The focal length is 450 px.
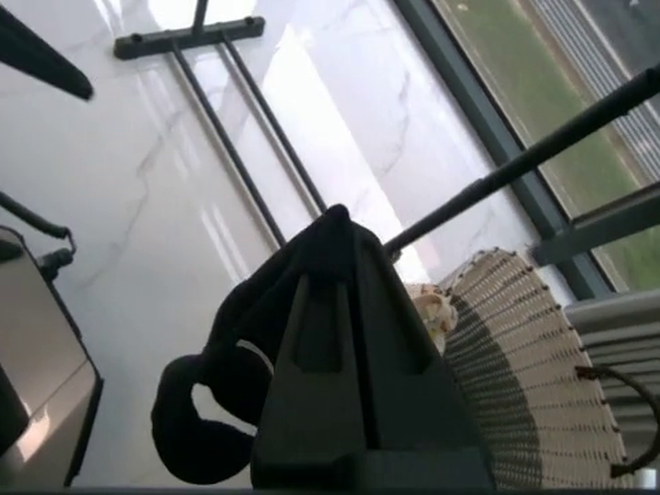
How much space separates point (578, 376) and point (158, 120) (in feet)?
3.304

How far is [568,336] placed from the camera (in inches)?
28.23

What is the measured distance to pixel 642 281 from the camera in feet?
4.203

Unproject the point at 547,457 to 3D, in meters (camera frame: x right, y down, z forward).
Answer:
(0.361, 0.348, 0.747)

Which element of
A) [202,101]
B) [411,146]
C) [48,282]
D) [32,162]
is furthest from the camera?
[411,146]

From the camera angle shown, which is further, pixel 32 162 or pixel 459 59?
pixel 459 59

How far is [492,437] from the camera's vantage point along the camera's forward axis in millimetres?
839

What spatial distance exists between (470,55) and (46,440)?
4.920ft

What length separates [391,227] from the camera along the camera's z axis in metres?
1.254

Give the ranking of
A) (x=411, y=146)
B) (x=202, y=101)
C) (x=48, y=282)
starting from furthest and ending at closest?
(x=411, y=146) → (x=202, y=101) → (x=48, y=282)

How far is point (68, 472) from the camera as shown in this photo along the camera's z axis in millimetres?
532

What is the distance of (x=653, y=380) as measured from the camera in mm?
1114

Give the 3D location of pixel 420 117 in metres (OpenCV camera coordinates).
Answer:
(0.291, -0.421, 1.449)

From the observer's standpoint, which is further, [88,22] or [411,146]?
[411,146]

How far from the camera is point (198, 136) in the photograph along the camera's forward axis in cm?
107.6

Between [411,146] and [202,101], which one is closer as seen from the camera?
[202,101]

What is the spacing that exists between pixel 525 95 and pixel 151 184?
1119 mm

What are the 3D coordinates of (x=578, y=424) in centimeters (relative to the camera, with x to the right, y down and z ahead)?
(39.1, 27.9, 71.3)

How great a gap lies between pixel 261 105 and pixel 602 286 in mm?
1157

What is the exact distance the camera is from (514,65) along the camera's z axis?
1358 mm

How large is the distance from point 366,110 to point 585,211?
72.9cm

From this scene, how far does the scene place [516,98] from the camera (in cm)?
139.6

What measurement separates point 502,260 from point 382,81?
88.5 cm
